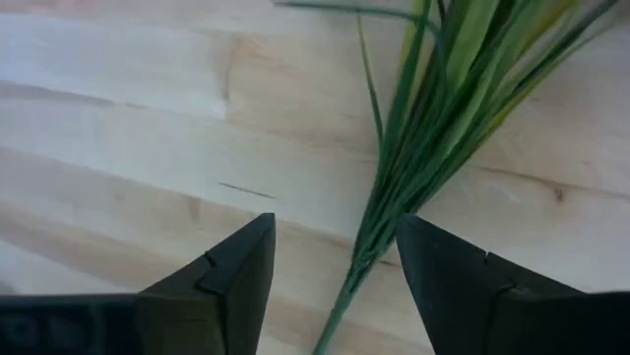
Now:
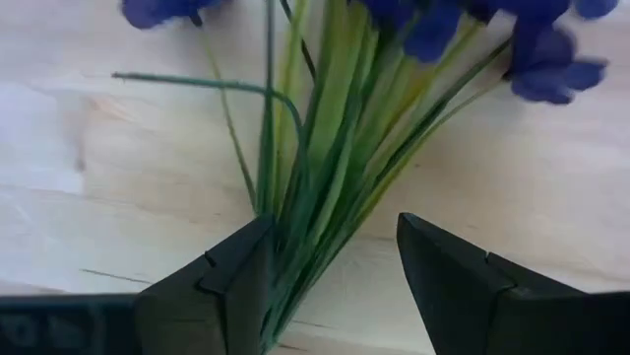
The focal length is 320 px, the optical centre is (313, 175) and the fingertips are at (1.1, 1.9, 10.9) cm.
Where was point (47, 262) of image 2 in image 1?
[192, 175]
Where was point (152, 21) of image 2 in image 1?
out of view
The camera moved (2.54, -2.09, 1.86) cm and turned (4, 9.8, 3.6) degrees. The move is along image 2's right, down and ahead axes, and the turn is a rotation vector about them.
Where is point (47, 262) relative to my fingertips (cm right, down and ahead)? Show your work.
In image 1: (192, 175)
Lens distortion: small
Corrected for the turn = (192, 175) rotated by (-4, -9.8, -3.6) degrees = (125, 208)
Disparity in x = 125 - 47 = 78 px
Pixels from centre = 125 - 313 = -188 px
Depth = (focal length * move right - pixels from centre * move ahead) / disparity = (320 * 2.54 - (-188) * 1.86) / 78 = (812.8 - (-349.68)) / 78 = 1162.48 / 78 = 14.9 cm
Right of the camera ≈ -12.6 cm
Down from the camera ≈ 4.1 cm
Offset = (right, down, depth) - fingertips = (-12.6, 4.1, 14.9) - (1.1, 1.9, 10.9) = (-13.7, 2.2, 4.0) cm
If I closed now, would that point be between the fingertips? no
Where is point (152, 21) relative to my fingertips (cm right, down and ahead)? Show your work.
In image 1: out of view, so can't triangulate
Depth ≈ 10.8 cm
Right of the camera = (x - centre x) * depth / focal length = (152 - 313) * 10.8 / 320 = -5.4 cm
Down from the camera = (y - centre y) * depth / focal length = (21 - 175) * 10.8 / 320 = -5.2 cm
Offset = (right, down, depth) - fingertips = (-5.4, -5.2, 10.8) - (1.1, 1.9, 10.9) = (-6.5, -7.1, -0.1) cm
If I closed now, would that point be between the fingertips? no
